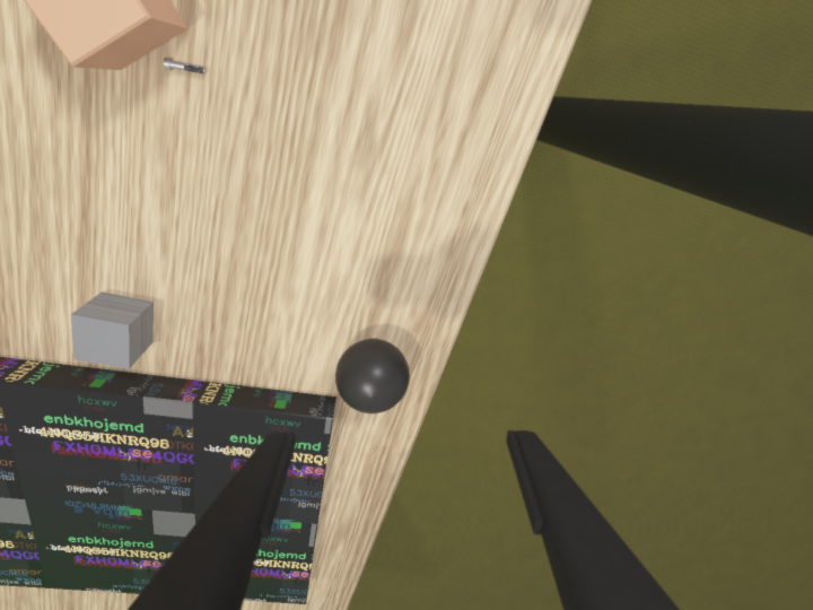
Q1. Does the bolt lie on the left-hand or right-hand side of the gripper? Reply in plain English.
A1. With respect to the fingers, the bolt is located on the left.

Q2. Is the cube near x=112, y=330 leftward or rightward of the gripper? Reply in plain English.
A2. To line up with the cube near x=112, y=330, the gripper must shift left.

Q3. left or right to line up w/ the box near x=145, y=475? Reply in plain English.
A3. From the hand's current position, the box near x=145, y=475 is to the left.

